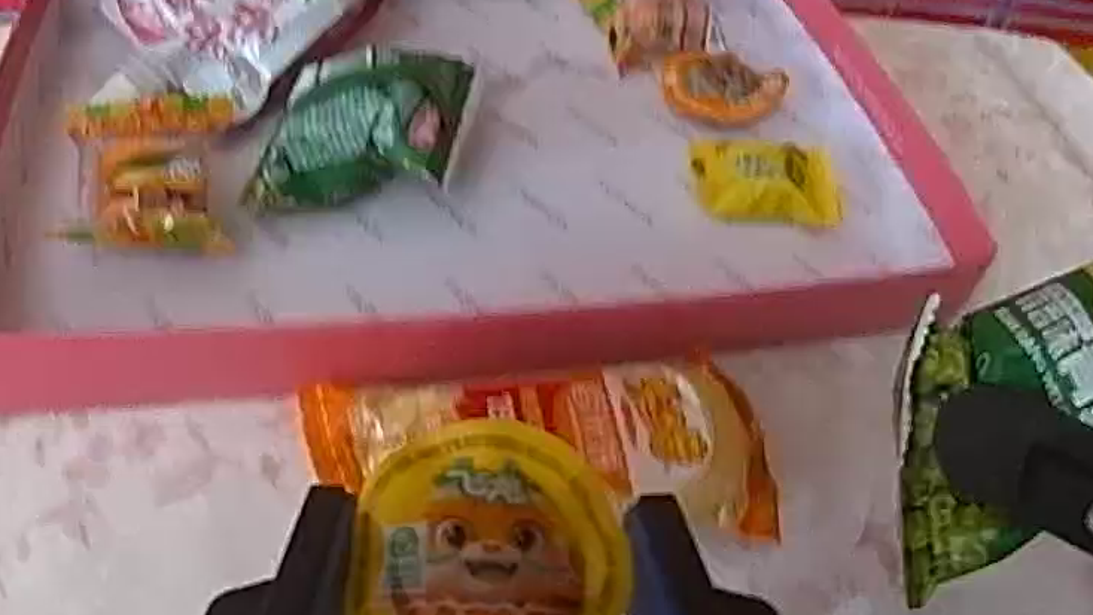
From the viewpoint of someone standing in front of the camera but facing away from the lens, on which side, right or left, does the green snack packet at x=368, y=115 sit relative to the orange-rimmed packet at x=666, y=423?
left
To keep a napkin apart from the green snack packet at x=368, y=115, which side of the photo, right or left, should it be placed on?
right
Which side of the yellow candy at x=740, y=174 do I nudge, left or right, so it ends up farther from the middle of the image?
left
